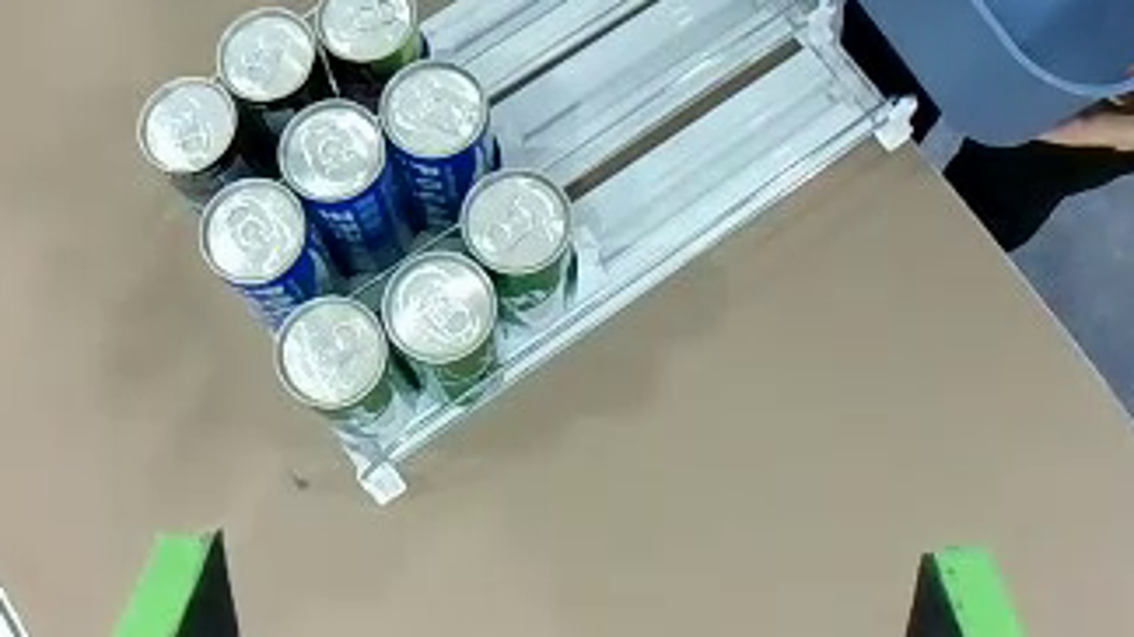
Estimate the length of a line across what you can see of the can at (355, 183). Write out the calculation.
Actual size ~ 4.4 cm
Edge pixels: (307, 208), (391, 166)
Size in the image = sqrt((391 - 307)**2 + (208 - 166)**2) = 94 px
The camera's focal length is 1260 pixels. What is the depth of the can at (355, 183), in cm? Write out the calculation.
Distance from the camera = focal length * actual size / size in the image = 1260 * 4.4 / 94 = 59.0 cm
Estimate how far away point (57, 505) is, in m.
0.679
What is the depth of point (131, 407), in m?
0.696
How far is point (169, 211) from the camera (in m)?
0.732
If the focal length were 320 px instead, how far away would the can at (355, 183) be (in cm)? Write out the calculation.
Distance from the camera = focal length * actual size / size in the image = 320 * 4.4 / 94 = 15.0 cm
